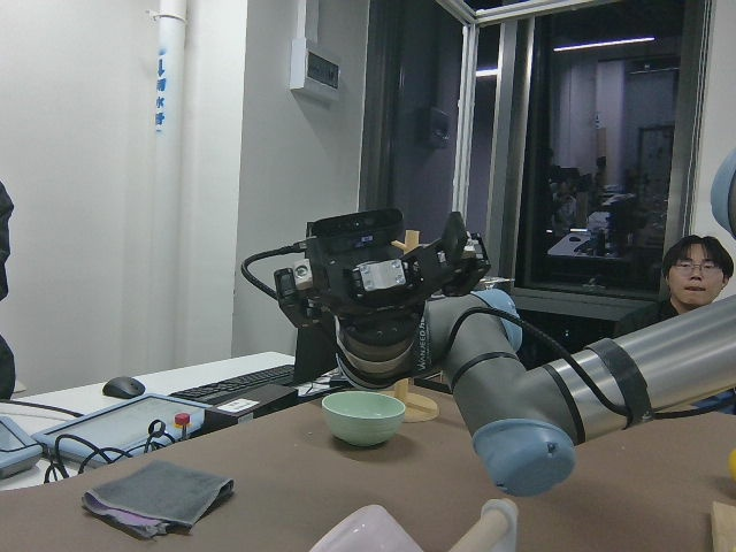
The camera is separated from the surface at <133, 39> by 8 feet.
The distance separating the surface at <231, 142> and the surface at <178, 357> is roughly 4 feet.
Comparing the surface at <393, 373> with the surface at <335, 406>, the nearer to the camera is the surface at <393, 373>.
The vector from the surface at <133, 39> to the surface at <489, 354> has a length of 8 feet.
